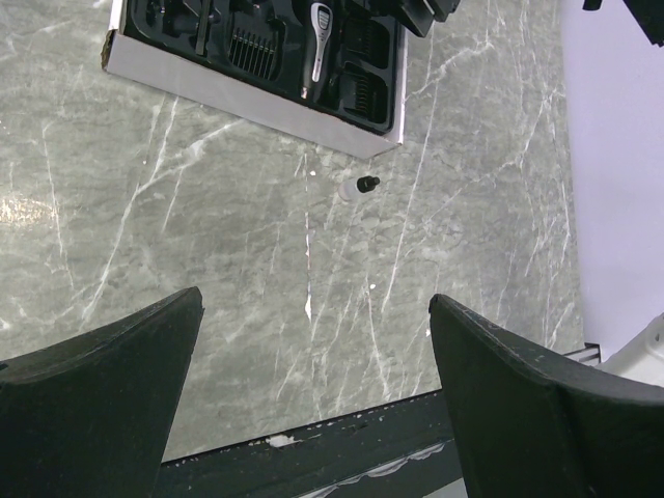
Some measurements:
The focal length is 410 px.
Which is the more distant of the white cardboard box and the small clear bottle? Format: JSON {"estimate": "small clear bottle"}
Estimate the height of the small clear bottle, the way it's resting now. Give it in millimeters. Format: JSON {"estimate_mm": 51}
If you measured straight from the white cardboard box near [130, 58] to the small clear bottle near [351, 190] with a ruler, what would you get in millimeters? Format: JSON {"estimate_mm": 231}
